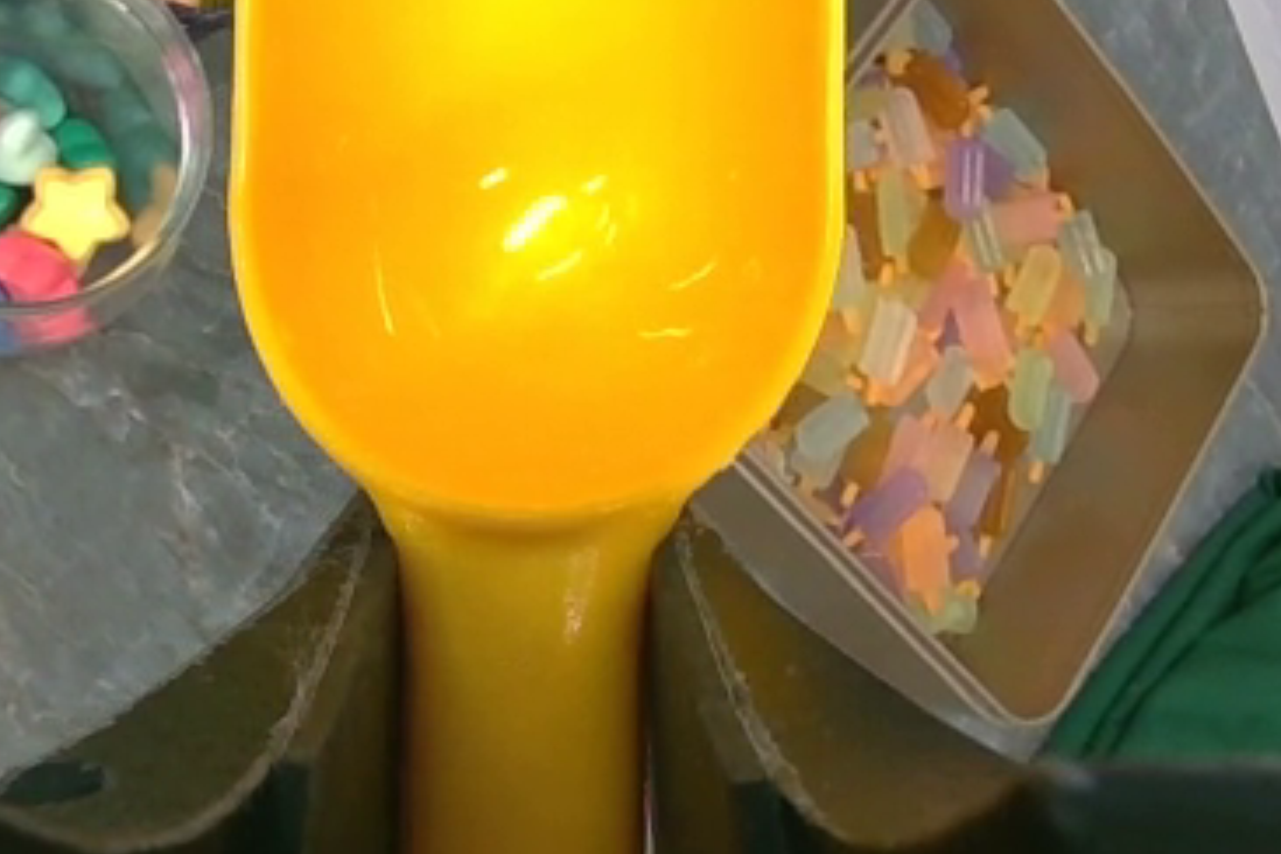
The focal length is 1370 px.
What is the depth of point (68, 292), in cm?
30.6
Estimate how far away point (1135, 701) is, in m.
0.496
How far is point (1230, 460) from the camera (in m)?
0.543
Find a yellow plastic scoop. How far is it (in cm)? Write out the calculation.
Position in the image: (540, 43)
Opposite edges: (248, 317), (818, 325)
Size in the image = sqrt((818 - 248)**2 + (325 - 317)**2) = 570 px
True size ~ 5.3 cm
Depth = focal length * true size / size in the image = 1370 * 5.3 / 570 = 12.7 cm
